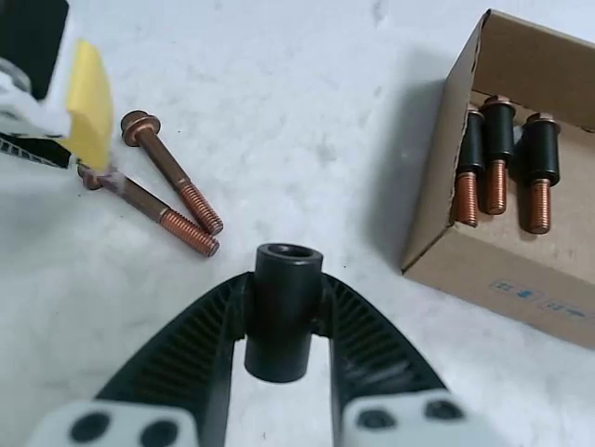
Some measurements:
At what distance from the camera does the box wall at (493, 270) appear in mm?
157

Let me know the depth of the point at (545, 99). I need it in mm.
230

Distance of the point at (288, 127) from the lens in mm?
240

In this picture, how far from the camera is the point at (66, 318) in mm?
179

Can you measure the box wall at (493, 270) to the point at (437, 314) in mm?
38

Please compare the point at (379, 264) and the point at (383, 349) and say which is nearer to the camera.
point at (383, 349)

